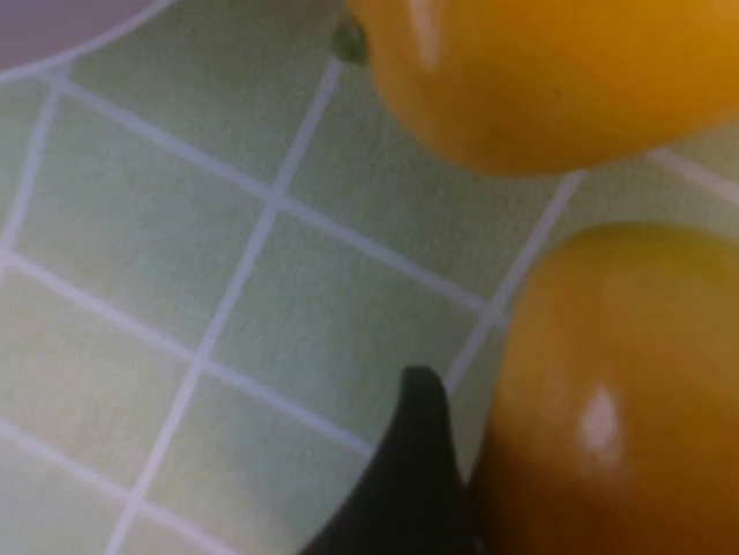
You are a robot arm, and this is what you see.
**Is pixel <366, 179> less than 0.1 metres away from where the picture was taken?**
no

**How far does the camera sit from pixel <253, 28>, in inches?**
about 5.2 inches

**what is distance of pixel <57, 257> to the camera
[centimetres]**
about 14.9 centimetres

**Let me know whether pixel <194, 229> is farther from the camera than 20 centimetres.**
no

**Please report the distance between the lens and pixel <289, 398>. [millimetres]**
about 148 millimetres

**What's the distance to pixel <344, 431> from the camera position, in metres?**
about 0.148 metres

